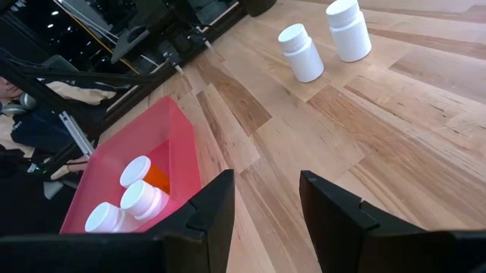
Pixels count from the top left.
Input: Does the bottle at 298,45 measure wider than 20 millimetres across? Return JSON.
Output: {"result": true}
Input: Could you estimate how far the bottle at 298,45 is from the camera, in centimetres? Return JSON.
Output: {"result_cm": 31.8}
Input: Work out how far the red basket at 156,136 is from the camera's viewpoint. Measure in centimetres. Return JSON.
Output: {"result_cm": 45.9}
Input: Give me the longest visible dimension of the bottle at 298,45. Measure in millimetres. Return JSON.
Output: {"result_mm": 79}
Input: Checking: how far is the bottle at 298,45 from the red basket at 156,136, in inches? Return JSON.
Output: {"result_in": 11.8}
